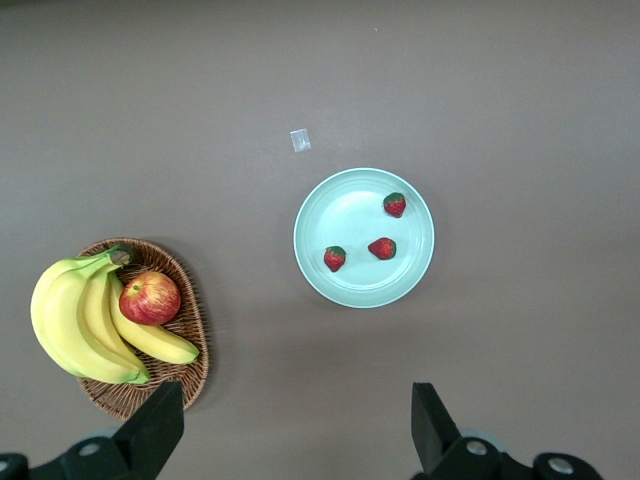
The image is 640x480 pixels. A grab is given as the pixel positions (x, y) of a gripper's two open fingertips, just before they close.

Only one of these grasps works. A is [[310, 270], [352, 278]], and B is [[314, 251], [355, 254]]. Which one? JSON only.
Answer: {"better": "B", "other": "slips"}

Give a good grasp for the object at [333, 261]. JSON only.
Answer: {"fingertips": [[317, 258], [351, 259]]}

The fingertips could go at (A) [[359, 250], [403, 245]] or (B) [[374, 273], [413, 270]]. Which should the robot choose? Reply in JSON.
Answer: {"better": "A", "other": "misses"}

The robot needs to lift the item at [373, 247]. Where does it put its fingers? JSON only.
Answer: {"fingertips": [[379, 230], [383, 264]]}

